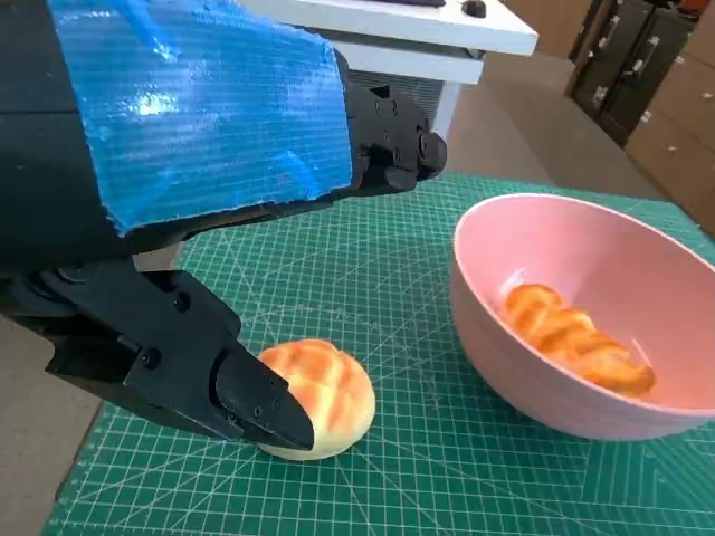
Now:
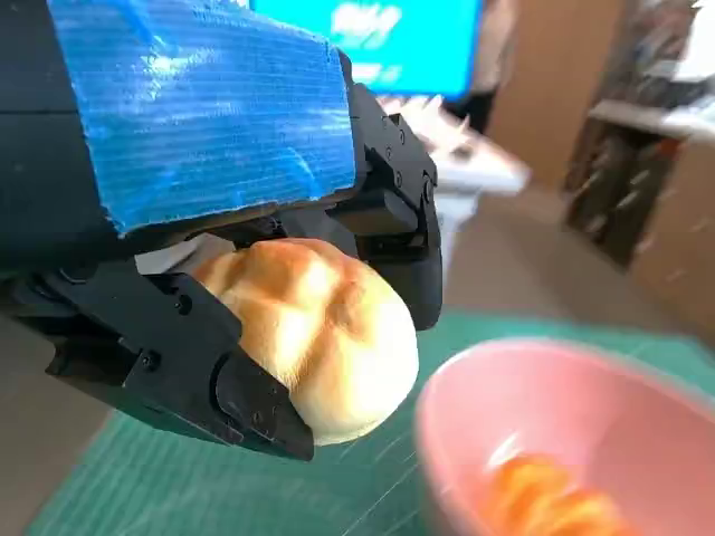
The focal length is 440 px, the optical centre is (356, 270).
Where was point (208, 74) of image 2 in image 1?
on the gripper
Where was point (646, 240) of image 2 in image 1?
[648, 112]
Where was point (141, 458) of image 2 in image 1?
[216, 287]
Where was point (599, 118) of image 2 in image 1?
out of view
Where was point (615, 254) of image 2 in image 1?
[611, 128]
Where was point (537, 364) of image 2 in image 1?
[546, 211]
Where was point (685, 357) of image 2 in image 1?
[667, 216]
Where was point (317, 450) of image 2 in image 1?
[358, 282]
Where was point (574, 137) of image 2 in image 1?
out of view
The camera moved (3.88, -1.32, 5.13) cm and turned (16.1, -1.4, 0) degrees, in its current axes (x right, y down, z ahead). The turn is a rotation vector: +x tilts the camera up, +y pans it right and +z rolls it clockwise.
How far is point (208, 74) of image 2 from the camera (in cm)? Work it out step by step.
Match in image 1: it moves with the camera, so can't triangulate
Estimated depth ≈ 6.1 cm
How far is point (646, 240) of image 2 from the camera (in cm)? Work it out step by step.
Match in image 1: (648, 112)
Lens distortion: small
Corrected for the turn = (648, 112) rotated by (-16.1, 1.4, 0) degrees = (646, 241)
Disparity in y = 241 - 240 = 1 px, too small to triangulate
Estimated depth ≈ 234.5 cm
